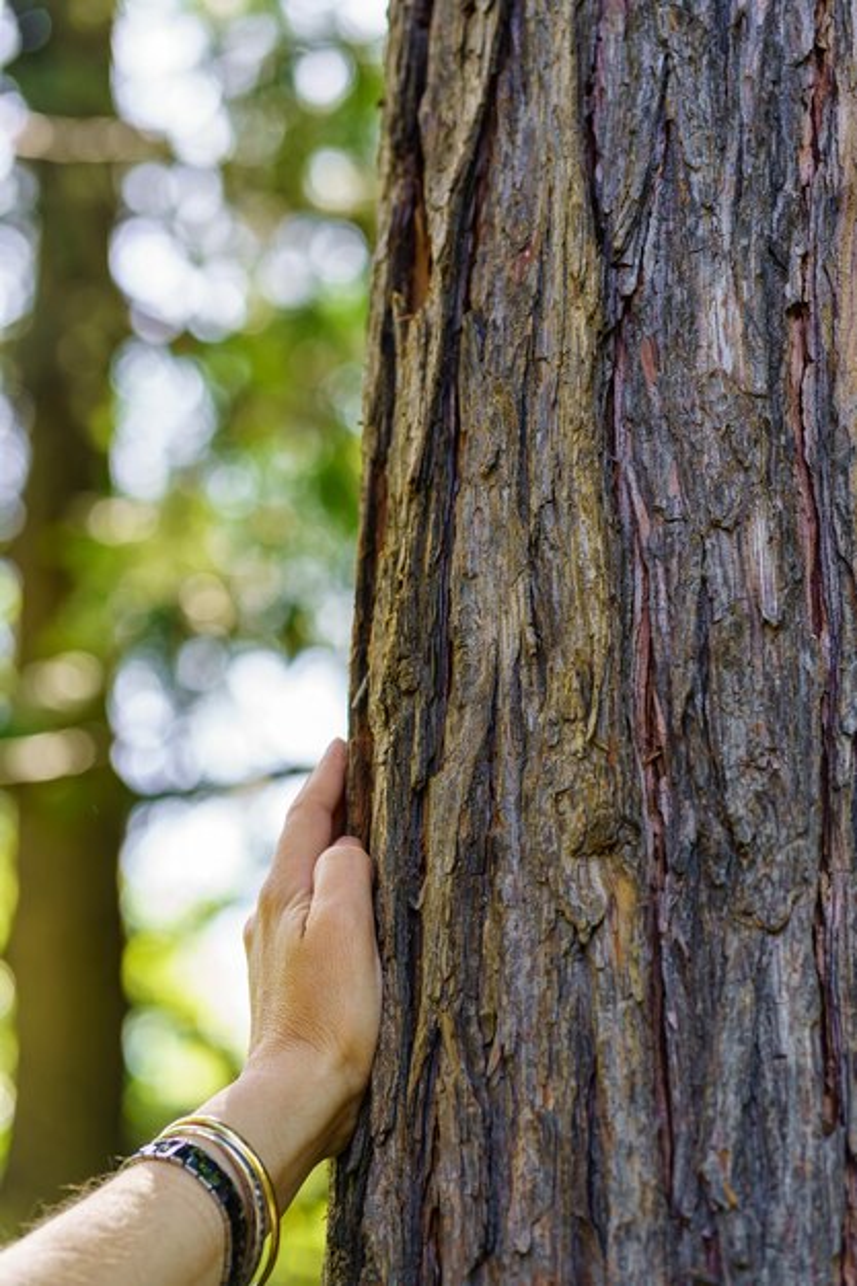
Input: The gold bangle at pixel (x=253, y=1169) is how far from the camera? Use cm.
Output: 84.2 cm
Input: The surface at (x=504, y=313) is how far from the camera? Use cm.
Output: 90.0 cm
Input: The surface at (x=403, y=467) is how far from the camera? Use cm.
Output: 92.7 cm
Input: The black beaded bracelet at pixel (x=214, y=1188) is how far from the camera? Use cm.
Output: 83.4 cm
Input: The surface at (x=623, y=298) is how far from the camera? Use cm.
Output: 86.6 cm
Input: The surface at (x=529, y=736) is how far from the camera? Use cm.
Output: 84.6 cm
